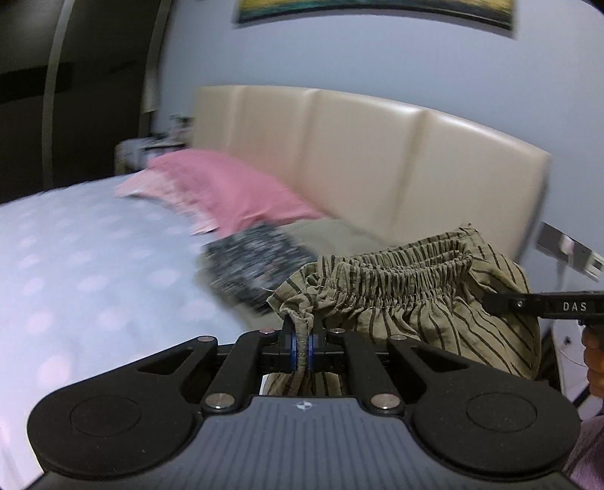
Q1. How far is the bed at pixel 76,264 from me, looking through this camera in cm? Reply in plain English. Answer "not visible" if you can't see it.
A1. Its depth is about 53.4 centimeters.

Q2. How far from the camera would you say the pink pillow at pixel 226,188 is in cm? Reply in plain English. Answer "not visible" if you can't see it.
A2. It's about 84.3 centimeters away.

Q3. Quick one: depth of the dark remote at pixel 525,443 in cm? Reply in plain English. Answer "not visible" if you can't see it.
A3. not visible

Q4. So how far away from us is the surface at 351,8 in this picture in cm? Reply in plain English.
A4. 84.8 centimeters.

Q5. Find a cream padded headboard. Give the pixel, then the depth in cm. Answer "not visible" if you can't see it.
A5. 377,150, 92.1 centimeters

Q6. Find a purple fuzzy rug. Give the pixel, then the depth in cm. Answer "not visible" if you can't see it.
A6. not visible

